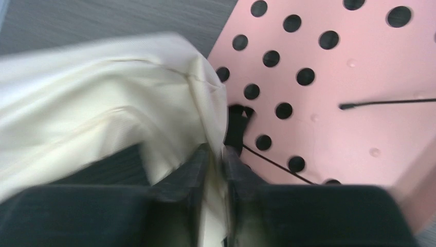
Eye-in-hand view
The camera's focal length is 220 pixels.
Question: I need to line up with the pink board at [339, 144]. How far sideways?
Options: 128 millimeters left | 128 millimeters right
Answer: 128 millimeters right

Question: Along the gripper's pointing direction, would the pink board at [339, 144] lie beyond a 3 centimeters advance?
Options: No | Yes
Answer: Yes

